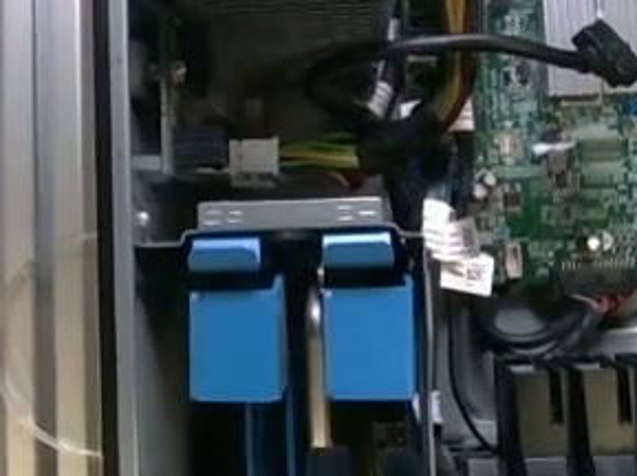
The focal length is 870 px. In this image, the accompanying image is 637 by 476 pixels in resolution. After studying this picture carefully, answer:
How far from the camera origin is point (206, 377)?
0.693ft

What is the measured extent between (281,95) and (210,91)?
0.10 metres

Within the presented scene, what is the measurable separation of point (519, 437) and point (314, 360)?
8.9cm

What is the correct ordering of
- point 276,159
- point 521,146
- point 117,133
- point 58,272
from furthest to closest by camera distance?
point 58,272 > point 521,146 > point 276,159 > point 117,133

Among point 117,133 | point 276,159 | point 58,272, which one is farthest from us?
point 58,272

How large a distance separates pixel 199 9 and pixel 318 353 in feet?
0.30

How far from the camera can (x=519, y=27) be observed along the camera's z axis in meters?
0.34

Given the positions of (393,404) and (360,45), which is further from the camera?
(360,45)

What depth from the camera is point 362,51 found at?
0.27 meters

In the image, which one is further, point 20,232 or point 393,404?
point 20,232

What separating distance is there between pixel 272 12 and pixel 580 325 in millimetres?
180

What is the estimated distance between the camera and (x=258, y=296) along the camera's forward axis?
212 millimetres

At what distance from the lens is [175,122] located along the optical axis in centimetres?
22.9

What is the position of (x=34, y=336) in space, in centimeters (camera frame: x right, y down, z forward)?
(-12.3, 4.2, 37.8)

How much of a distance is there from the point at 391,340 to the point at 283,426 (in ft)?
0.14

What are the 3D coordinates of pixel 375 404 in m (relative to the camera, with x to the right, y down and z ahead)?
(0.014, 0.040, 0.216)

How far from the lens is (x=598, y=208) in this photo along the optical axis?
346 mm

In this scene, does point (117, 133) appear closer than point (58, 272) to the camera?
Yes

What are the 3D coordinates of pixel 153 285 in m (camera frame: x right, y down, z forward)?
(-0.041, 0.011, 0.214)

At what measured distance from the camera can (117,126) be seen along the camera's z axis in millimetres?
198

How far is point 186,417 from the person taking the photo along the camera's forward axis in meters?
0.24

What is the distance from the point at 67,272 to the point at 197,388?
18.6cm

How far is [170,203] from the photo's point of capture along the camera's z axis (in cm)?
23.3
